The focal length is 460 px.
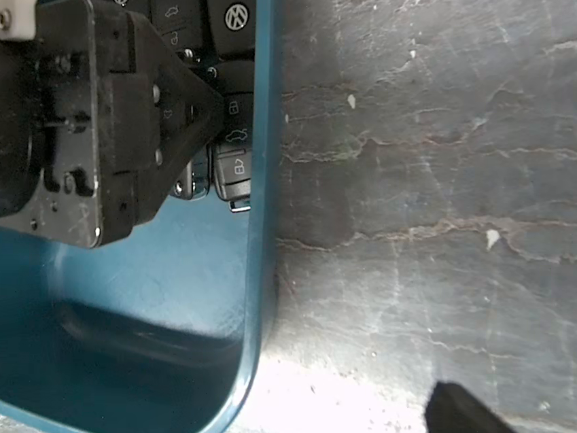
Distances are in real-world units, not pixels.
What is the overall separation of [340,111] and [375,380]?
0.115m

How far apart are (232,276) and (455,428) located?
0.150 metres

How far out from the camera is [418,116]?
8.52 inches

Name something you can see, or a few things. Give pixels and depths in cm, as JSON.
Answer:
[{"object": "box", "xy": [105, 319], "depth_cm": 25.6}]

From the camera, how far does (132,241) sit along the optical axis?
251mm

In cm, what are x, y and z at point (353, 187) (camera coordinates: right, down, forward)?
(2.9, -1.4, 22.5)

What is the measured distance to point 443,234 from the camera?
0.216 meters

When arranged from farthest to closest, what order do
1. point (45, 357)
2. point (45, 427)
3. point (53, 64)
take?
point (45, 357)
point (45, 427)
point (53, 64)

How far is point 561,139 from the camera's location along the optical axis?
0.204 meters

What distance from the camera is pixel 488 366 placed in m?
0.214

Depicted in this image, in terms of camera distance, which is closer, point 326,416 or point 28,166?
point 28,166

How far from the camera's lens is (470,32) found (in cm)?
21.0

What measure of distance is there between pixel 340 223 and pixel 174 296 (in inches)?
3.72

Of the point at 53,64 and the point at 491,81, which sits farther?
the point at 491,81

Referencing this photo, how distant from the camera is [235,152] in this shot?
21.3cm

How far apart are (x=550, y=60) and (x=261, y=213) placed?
13.6cm

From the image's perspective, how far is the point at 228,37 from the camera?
0.216 m

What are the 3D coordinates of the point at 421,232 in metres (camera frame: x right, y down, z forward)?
(0.056, 0.005, 0.218)
